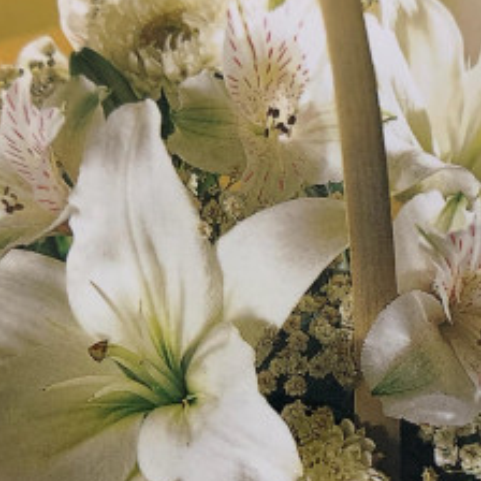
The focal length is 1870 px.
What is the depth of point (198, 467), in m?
0.53
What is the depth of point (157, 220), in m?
0.55
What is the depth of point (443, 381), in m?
0.55
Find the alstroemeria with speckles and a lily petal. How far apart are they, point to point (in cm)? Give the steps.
Alstroemeria with speckles: pixel (265, 101), depth ≈ 59.9 cm
Lily petal: pixel (138, 239), depth ≈ 55.7 cm
Offset in the image plane ≈ 5.9 cm
Depth offset = 59.9 − 55.7 = 4.2 cm
Distance = √(offset in the image plane² + depth offset²) = √(5.9² + 4.2²) = 7.2 cm
